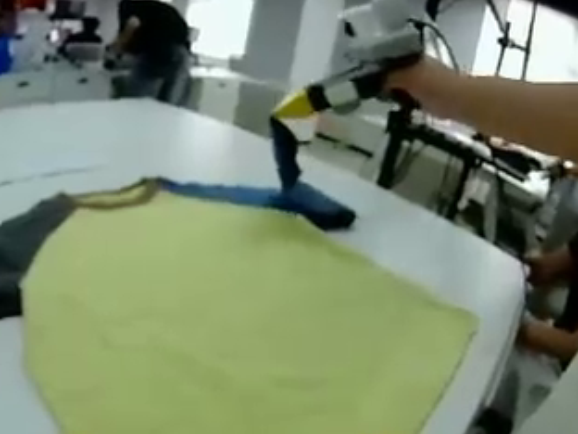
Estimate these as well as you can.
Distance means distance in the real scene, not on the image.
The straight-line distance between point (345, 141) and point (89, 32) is 350 cm.
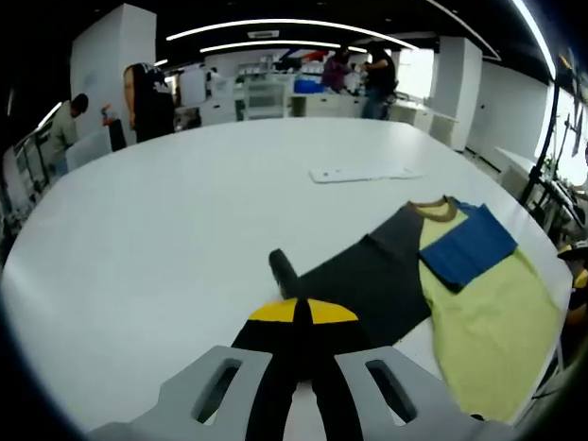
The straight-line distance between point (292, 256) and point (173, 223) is 22 cm.
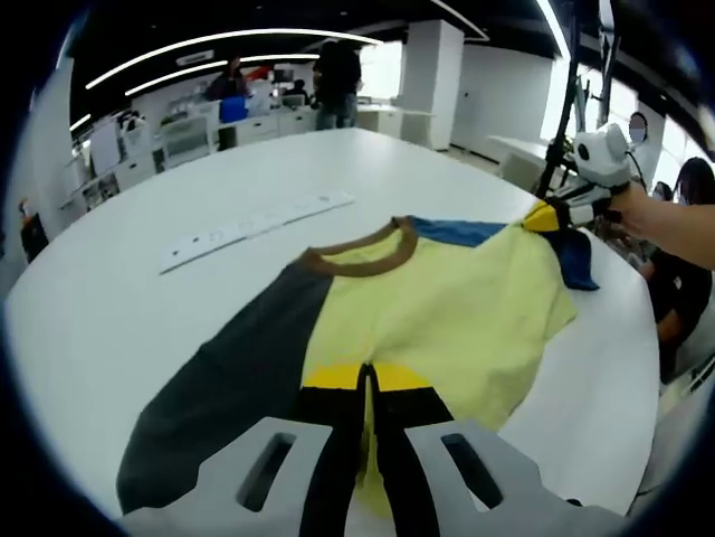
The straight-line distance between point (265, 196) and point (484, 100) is 485 cm.
